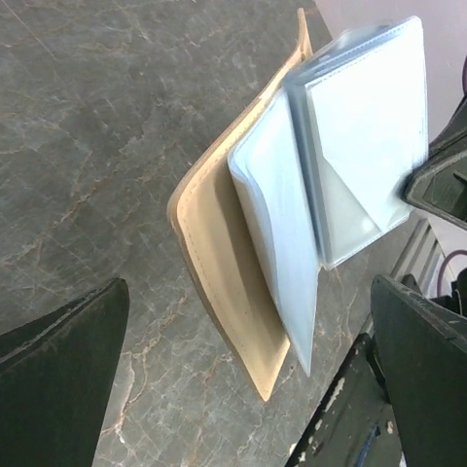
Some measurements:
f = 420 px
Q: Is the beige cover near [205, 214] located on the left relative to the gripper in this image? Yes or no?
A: yes
